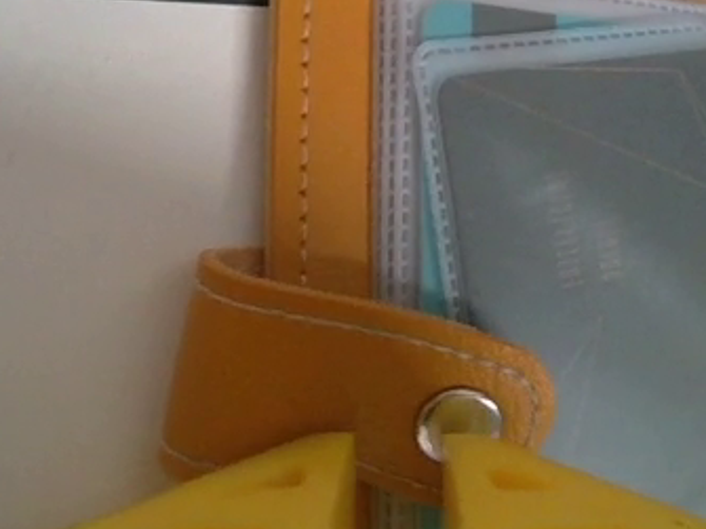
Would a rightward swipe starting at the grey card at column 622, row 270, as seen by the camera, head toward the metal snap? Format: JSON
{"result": "no"}
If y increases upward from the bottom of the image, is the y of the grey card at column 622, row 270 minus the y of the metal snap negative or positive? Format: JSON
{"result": "positive"}
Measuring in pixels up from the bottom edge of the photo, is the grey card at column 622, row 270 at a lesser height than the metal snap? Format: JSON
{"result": "no"}
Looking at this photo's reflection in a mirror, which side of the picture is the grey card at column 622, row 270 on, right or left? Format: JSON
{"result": "left"}
